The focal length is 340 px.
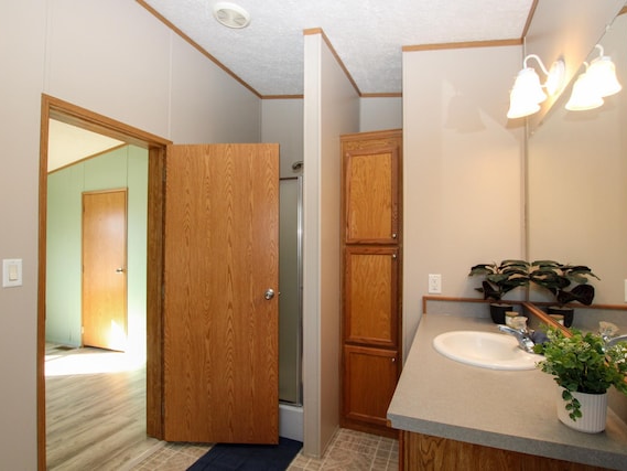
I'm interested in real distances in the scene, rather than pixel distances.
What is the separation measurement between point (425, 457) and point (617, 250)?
77cm

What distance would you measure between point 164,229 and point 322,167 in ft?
3.52

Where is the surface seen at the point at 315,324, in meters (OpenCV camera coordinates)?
(0.01, 0.54, 2.06)

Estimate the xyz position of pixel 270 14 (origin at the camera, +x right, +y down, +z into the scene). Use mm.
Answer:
(-247, -1260, 1948)

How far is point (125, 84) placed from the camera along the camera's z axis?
1761 mm

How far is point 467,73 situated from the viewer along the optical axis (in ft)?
7.00

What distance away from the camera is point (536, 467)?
2.80 ft

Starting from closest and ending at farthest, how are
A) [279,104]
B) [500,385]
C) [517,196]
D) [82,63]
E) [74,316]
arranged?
[500,385] < [82,63] < [517,196] < [279,104] < [74,316]

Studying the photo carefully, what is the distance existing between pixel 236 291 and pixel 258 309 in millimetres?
176

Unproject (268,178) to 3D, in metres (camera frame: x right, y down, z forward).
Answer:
(-0.28, -0.36, 2.12)

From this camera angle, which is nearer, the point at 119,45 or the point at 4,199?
the point at 4,199

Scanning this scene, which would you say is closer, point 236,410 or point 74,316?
point 236,410

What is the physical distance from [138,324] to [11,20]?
3216 millimetres

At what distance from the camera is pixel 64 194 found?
4358 millimetres

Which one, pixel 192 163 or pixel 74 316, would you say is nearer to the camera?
pixel 192 163

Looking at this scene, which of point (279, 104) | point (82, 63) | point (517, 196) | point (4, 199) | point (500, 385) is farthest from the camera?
point (279, 104)

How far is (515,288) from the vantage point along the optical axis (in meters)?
1.93

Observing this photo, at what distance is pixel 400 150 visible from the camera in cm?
233

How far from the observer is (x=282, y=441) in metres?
2.20

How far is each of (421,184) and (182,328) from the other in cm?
175

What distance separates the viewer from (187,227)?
6.97 feet

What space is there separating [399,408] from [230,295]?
4.64 ft

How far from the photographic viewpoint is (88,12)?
1.57 metres
